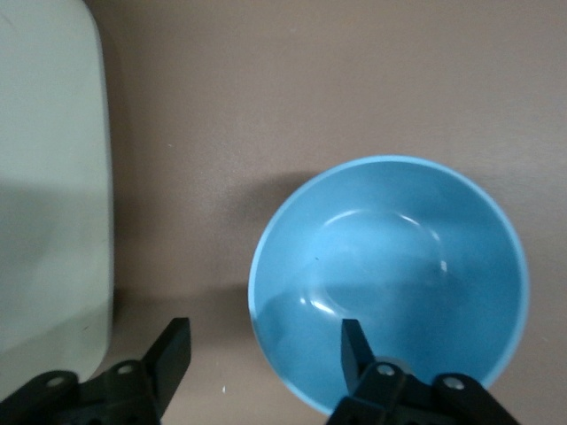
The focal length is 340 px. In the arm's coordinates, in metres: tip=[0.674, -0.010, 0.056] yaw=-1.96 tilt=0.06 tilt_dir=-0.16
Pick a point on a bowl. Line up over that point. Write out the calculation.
Bowl: at (389, 280)
Spot straight below the gripper: (265, 342)
Error right in the picture ~ 0.074 m
Error up in the picture ~ 0.021 m
Picture right, in the arm's axes = (cos(yaw), sin(yaw)) = (cos(-1.96), sin(-1.96)) = (-0.379, -0.925)
Picture up, in the arm's axes = (-sin(yaw), cos(yaw)) = (0.925, -0.379)
Move = error right * picture right + error up * picture up = 0.074 * (-0.379, -0.925) + 0.021 * (0.925, -0.379) = (-0.009, -0.076) m
Goal = tip + move = (0.674, -0.010) + (-0.009, -0.076) = (0.665, -0.086) m
Length of the move = sqrt((-0.009)**2 + (-0.076)**2) = 0.077 m
Lined up before the move (within 0.02 m)? 0.077 >= 0.02, so no
